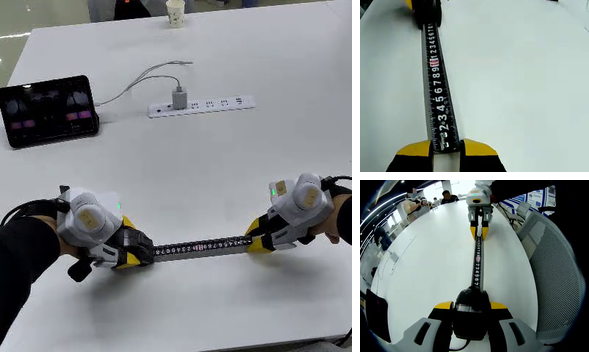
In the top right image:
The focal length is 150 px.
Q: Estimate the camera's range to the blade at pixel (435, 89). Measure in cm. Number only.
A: 15.1
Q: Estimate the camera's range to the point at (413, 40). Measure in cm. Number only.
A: 20.2
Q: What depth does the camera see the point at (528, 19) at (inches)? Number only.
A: 10.2
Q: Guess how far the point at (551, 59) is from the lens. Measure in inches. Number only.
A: 8.1
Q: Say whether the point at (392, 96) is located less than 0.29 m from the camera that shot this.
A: yes
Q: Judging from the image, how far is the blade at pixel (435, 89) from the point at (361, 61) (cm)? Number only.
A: 13.4
